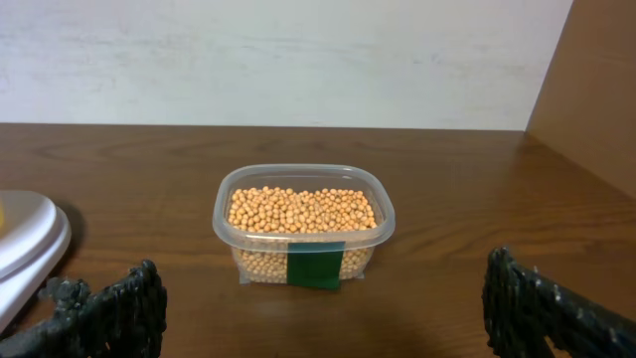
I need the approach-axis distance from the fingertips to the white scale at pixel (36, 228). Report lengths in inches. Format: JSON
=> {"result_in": 6.7}
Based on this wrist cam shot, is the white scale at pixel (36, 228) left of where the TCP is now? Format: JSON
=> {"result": true}
